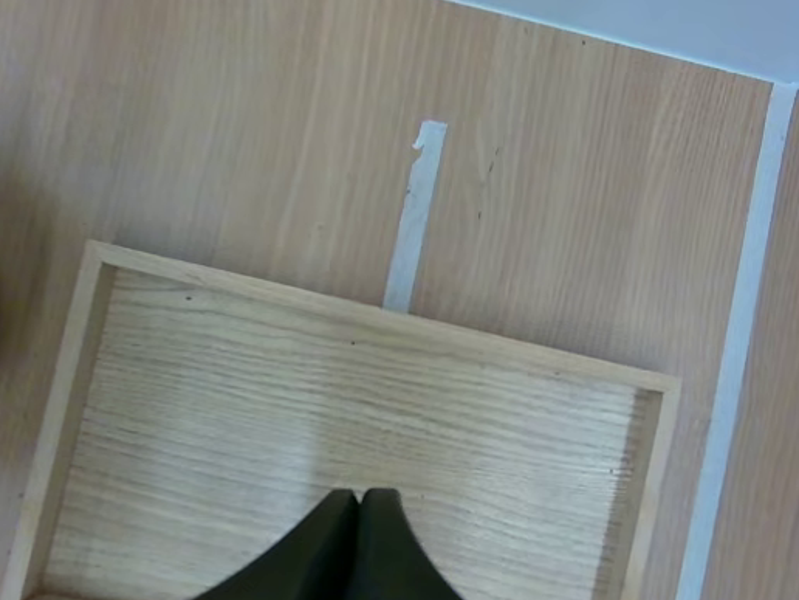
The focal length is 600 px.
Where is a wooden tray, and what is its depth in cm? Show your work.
Location: (219, 397)
Opposite edges: (42, 430), (645, 564)
Size in pixels = sqrt((645 - 42)**2 + (564 - 430)**2) = 618 px
Actual size ~ 26.2 cm
Depth = focal length * actual size / size in pixels = 600 * 26.2 / 618 = 25.4 cm
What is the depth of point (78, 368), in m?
0.250
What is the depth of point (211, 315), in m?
0.265
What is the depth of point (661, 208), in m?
0.287
